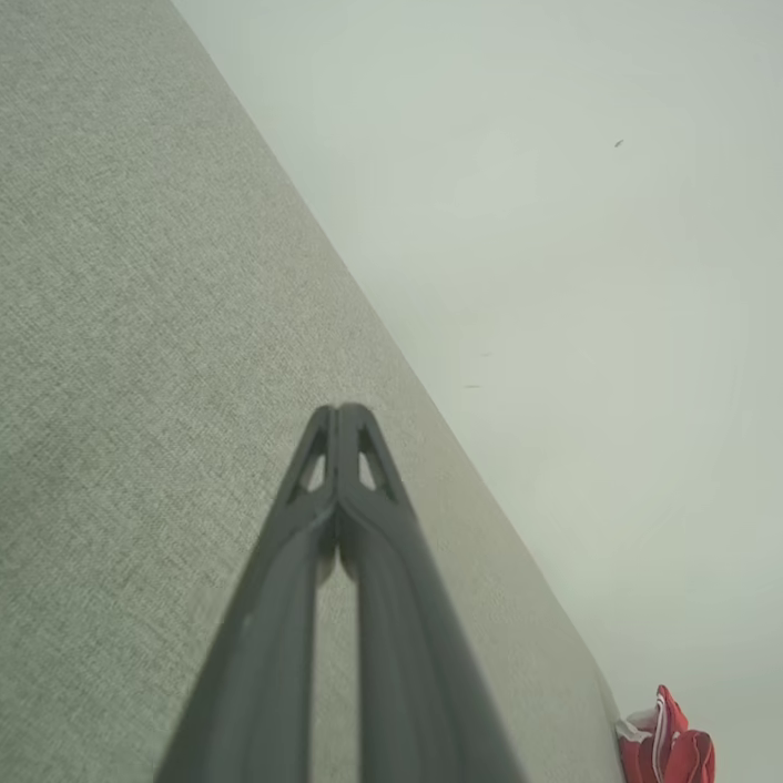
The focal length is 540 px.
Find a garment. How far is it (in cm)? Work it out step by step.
Location: (669, 743)
Edge pixels: (619, 734), (708, 734)
Apparent size = 708 - 619 = 89 px
Actual size ≈ 8.3 cm
Distance from the camera = focal length * actual size / apparent size = 540 * 8.3 / 89 = 50.4 cm
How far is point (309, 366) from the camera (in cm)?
29.9
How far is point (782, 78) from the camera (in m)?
0.465
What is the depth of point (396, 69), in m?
0.514
